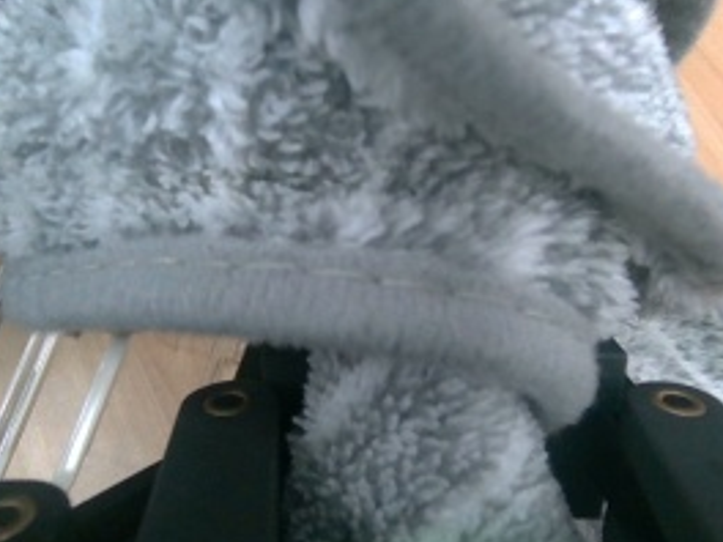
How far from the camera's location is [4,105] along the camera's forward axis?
71mm

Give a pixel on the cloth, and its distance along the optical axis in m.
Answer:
(332, 149), 0.067 m

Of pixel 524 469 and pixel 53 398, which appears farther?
pixel 53 398

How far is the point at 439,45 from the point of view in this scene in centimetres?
6.1

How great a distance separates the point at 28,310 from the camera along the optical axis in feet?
0.23

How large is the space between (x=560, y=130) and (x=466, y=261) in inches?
0.69

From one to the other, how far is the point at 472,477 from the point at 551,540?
0.040 feet

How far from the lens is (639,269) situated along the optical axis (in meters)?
0.07

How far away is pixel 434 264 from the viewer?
0.07m

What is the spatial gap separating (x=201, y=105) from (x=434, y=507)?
0.169 feet

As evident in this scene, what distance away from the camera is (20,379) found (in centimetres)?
27.4

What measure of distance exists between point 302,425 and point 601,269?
0.04 meters

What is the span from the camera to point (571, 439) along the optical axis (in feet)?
0.25

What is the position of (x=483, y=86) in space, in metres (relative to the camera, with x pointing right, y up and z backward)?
(0.013, 0.019, -0.062)

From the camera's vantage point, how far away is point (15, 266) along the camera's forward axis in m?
0.07

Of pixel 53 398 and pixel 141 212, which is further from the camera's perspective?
pixel 53 398

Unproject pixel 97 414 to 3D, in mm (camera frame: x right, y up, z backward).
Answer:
(-118, -65, -266)
